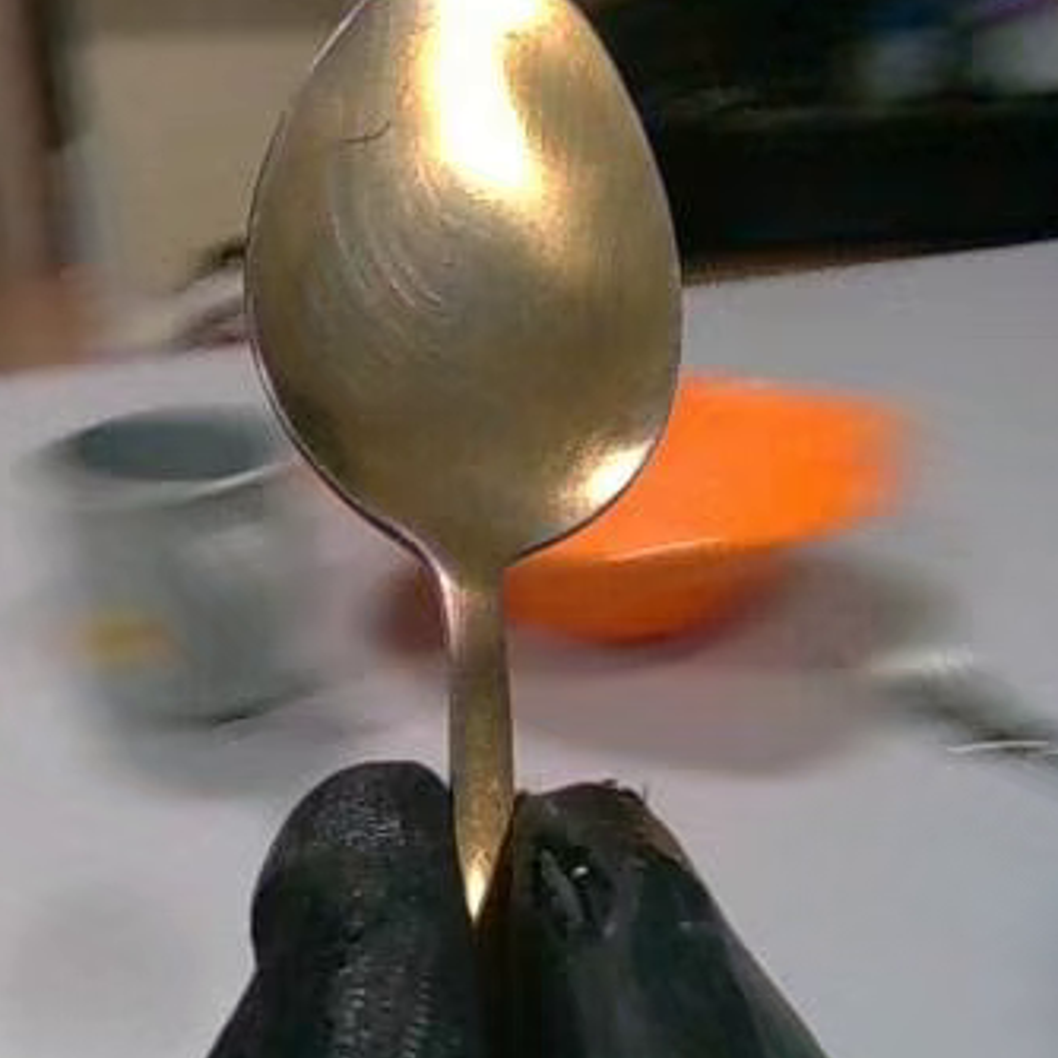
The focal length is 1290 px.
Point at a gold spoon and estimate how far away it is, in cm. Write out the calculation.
Position in the image: (460, 312)
Opposite edges: (335, 487), (678, 356)
Span in the image = √((678 − 335)² + (487 − 356)²) = 367 px
Actual span ≈ 3.5 cm
Distance = focal length × actual span / span in the image = 1290 × 3.5 / 367 = 12.3 cm
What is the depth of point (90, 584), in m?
0.36
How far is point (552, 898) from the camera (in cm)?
7.8
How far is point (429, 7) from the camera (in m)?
0.12
